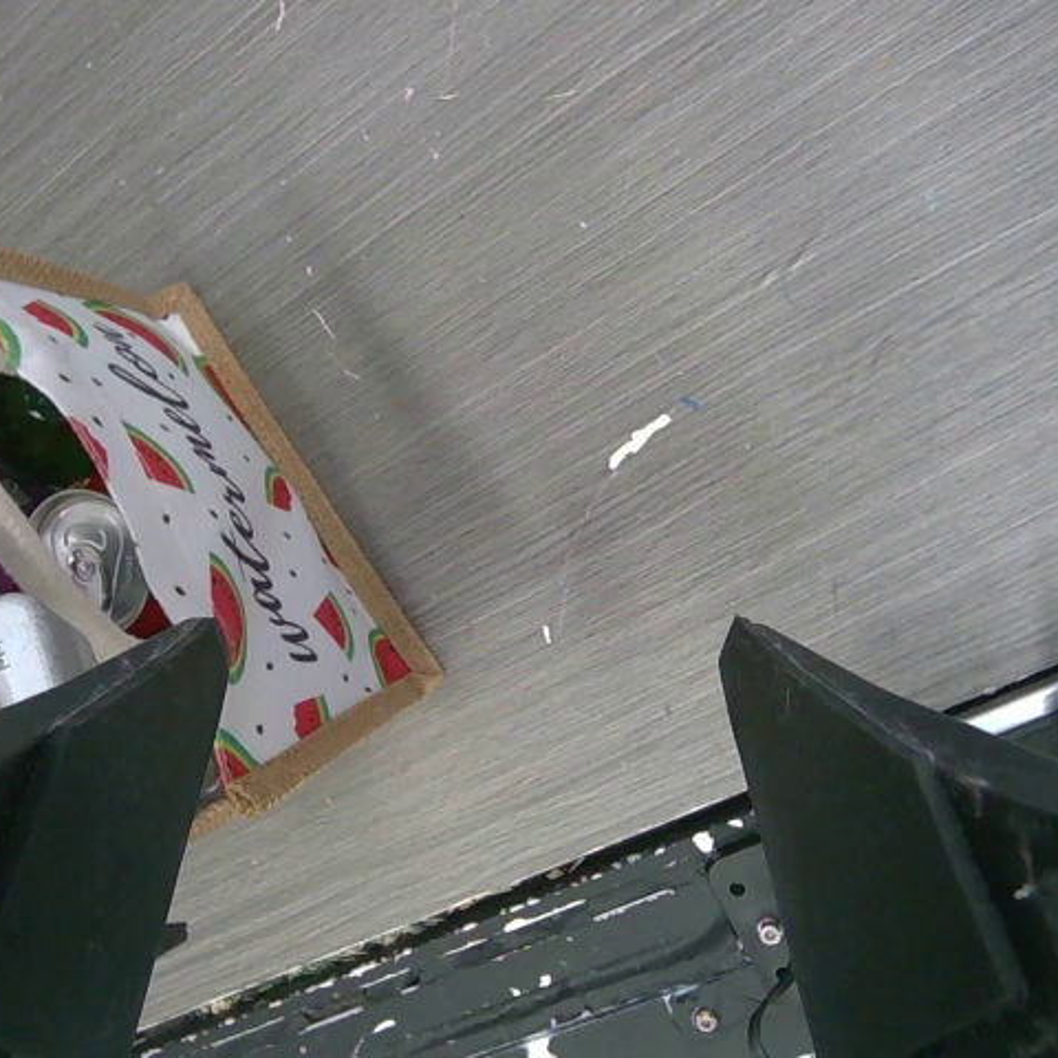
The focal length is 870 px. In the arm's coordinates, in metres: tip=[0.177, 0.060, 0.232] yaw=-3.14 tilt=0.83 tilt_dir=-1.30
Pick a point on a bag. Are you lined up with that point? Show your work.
Bag: at (243, 541)
Spot straight below the gripper: (631, 539)
Offset right in the image ≈ -0.133 m
Offset up in the image ≈ 0.003 m
Image right, in the arm's axes = (cos(yaw), sin(yaw)) = (cos(-3.14), sin(-3.14)) = (-1.000, -0.002)
Image up, in the arm's axes = (-sin(yaw), cos(yaw)) = (0.002, -1.000)
Move = offset right × image right + offset up × image up = -0.133 × (-1.000, -0.002) + 0.003 × (0.002, -1.000) = (0.133, -0.003) m
Goal = tip + move = (0.177, 0.060) + (0.133, -0.003) = (0.310, 0.057) m
Distance to move = √(0.133² + (-0.003)²) = 0.133 m
Lined up (within 0.02 m)? 0.133 ≥ 0.02, so no
